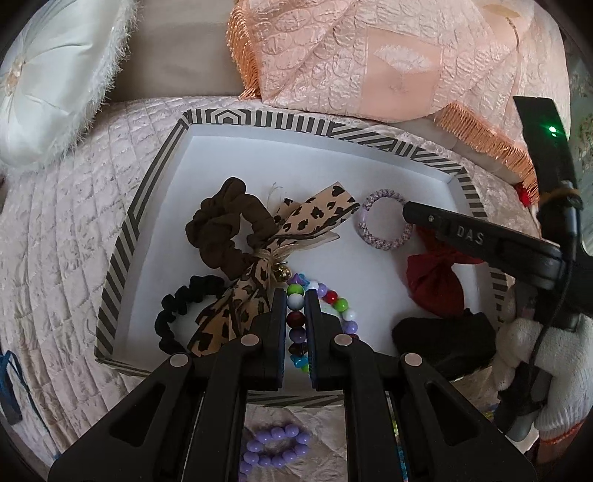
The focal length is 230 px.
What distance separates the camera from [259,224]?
14.9 cm

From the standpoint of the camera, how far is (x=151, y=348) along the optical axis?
0.123 m

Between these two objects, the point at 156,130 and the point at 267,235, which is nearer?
the point at 267,235

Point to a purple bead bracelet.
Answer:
(274,447)

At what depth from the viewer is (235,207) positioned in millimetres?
142

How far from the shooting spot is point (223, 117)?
7.61 inches

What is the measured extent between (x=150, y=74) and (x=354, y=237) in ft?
1.338

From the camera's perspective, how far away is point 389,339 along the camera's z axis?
152 millimetres

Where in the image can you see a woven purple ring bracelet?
(384, 219)

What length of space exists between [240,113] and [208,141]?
1.76 inches

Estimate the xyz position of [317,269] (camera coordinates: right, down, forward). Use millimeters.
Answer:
(17, 19, 165)

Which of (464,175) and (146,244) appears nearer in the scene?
(146,244)

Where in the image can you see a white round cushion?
(56, 74)

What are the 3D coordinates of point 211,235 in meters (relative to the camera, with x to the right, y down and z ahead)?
(-0.049, -0.005, 0.131)

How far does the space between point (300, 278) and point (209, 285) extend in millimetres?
61

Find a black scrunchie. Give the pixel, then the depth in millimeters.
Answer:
(182,304), 132 millimeters

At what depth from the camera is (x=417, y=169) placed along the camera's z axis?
235mm

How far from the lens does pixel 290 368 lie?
133mm

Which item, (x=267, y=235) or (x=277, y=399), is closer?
(x=277, y=399)

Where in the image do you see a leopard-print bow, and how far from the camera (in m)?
(297, 223), 0.149 m

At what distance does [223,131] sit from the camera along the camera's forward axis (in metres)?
0.207

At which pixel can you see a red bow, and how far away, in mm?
(436, 282), 160 mm

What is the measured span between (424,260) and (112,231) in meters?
0.269
